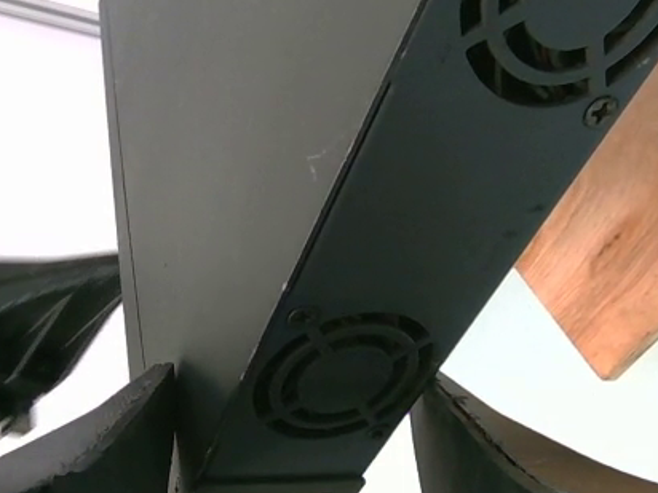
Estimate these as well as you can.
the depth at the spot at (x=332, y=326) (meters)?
0.113 m

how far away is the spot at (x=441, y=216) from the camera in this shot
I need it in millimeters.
104 mm

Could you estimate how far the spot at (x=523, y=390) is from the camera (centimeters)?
46.6 cm

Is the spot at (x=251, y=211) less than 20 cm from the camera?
Yes

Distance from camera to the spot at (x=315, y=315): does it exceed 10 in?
No

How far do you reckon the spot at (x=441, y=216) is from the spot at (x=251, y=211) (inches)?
1.5 in

